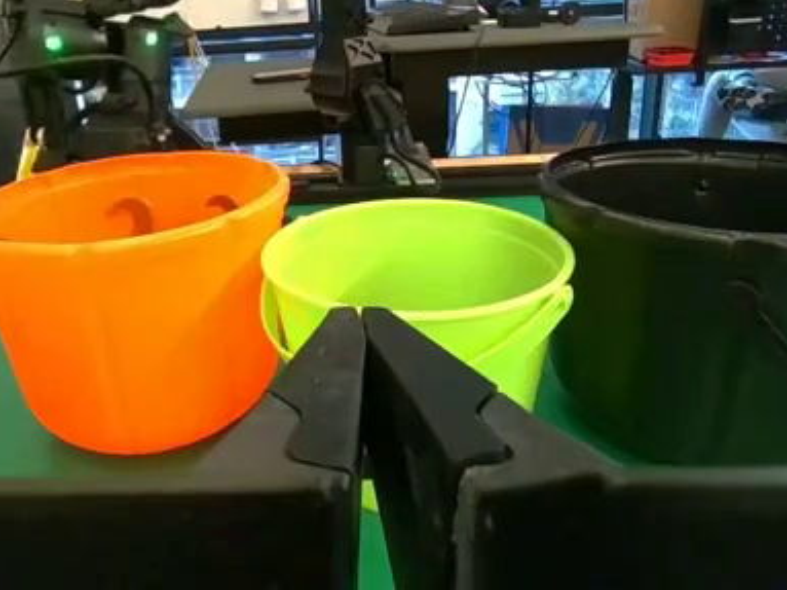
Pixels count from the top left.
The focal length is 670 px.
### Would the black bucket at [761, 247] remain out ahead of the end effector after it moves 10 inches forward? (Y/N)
N

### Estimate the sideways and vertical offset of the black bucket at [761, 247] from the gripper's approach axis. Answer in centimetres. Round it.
You'd move 16 centimetres right and 4 centimetres down.

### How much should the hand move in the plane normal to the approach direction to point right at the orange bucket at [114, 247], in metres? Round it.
You'd move 0.09 metres left and 0.06 metres down.

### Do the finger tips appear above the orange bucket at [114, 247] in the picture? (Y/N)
N.

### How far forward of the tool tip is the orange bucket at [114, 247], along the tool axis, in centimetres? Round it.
17 centimetres from the fingertips.

